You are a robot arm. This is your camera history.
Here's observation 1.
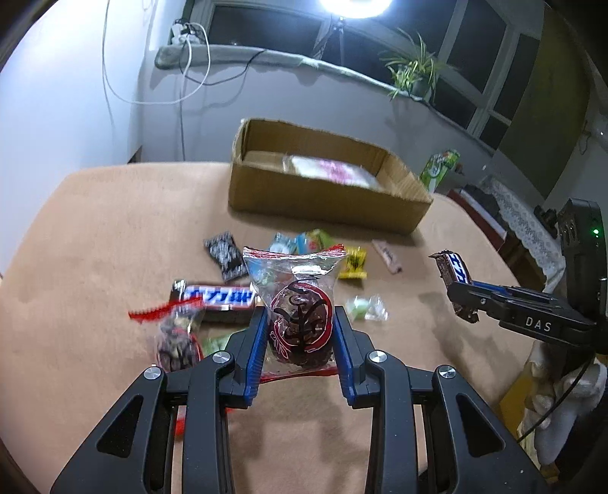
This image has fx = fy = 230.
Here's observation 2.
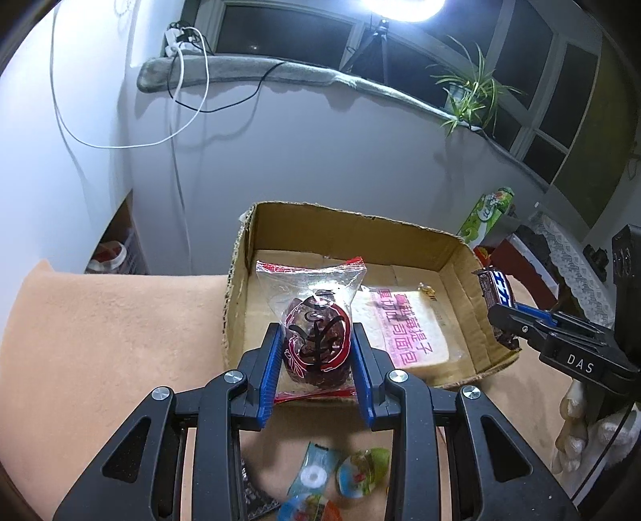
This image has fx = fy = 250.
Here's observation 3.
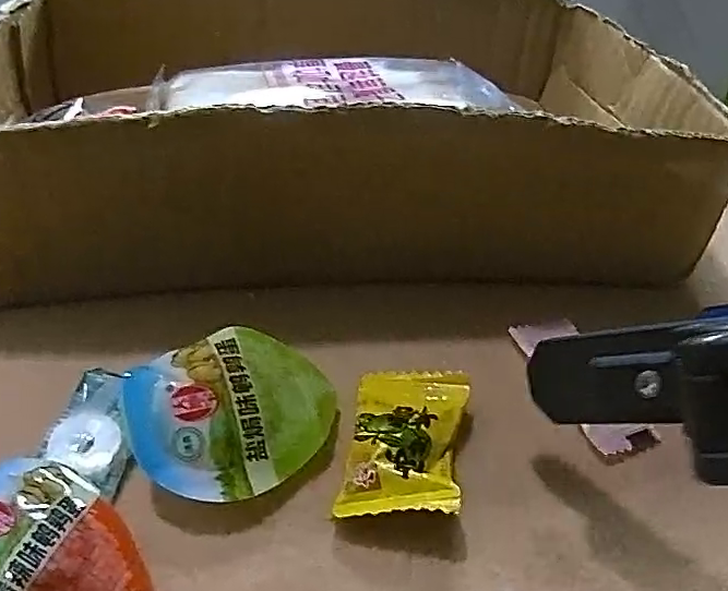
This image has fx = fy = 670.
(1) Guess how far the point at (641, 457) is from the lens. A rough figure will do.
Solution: That's 0.16 meters.
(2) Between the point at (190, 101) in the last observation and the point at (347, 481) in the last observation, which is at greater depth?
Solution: The point at (190, 101) in the last observation, it's more distant.
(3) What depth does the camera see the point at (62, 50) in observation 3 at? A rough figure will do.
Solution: Maybe 0.28 meters.
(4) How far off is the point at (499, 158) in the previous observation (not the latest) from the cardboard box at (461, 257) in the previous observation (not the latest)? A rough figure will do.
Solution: Around 0.68 meters, point to point.
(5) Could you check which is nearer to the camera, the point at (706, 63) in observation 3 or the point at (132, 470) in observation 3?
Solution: The point at (132, 470) in observation 3 sits closer.
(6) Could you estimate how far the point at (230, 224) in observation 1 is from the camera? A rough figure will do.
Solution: Depth: 0.24 meters.
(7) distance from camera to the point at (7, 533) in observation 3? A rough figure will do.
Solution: That's 0.11 meters.
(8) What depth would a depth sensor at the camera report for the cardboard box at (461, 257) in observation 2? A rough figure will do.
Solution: Roughly 0.27 meters.
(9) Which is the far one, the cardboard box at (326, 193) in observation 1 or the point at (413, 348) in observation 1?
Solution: The cardboard box at (326, 193) in observation 1.
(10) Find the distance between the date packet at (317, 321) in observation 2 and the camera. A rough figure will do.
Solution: Approximately 0.11 meters.
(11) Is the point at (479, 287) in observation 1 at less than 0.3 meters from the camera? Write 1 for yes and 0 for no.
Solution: 1
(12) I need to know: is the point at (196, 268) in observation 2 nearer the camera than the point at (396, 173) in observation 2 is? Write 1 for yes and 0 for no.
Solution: 0
